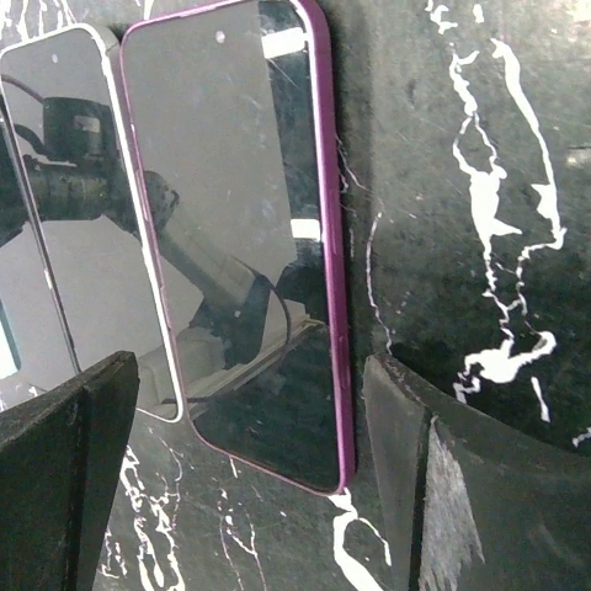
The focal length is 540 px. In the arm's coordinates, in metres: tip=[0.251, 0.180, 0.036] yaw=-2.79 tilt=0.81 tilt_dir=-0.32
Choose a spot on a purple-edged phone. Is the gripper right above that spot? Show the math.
Purple-edged phone: pixel (228, 185)
Going straight down, the gripper lands at: (285, 342)
Offset right in the picture ≈ -0.020 m
Offset up in the picture ≈ 0.045 m
Picture right, in the arm's axes = (cos(yaw), sin(yaw)) = (cos(-2.79), sin(-2.79)) = (-0.939, -0.344)
Picture up, in the arm's axes = (-sin(yaw), cos(yaw)) = (0.344, -0.939)
Move = offset right × picture right + offset up × picture up = -0.020 × (-0.939, -0.344) + 0.045 × (0.344, -0.939) = (0.034, -0.035) m
New position = tip + move = (0.251, 0.180) + (0.034, -0.035) = (0.285, 0.145) m
Distance to move = √(0.034² + (-0.035)²) = 0.049 m
Lined up (within 0.02 m)? 0.049 ≥ 0.02, so no
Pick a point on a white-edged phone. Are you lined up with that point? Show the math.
White-edged phone: pixel (68, 185)
Going straight down, the gripper lands at: (285, 342)
Offset right in the picture ≈ -0.105 m
Offset up in the picture ≈ 0.035 m
Picture right, in the arm's axes = (cos(yaw), sin(yaw)) = (cos(-2.79), sin(-2.79)) = (-0.939, -0.344)
Picture up, in the arm's axes = (-sin(yaw), cos(yaw)) = (0.344, -0.939)
Move = offset right × picture right + offset up × picture up = -0.105 × (-0.939, -0.344) + 0.035 × (0.344, -0.939) = (0.111, 0.003) m
New position = tip + move = (0.251, 0.180) + (0.111, 0.003) = (0.362, 0.183) m
Distance to move = √(0.111² + 0.003²) = 0.111 m
Lined up (within 0.02 m)? 0.111 ≥ 0.02, so no
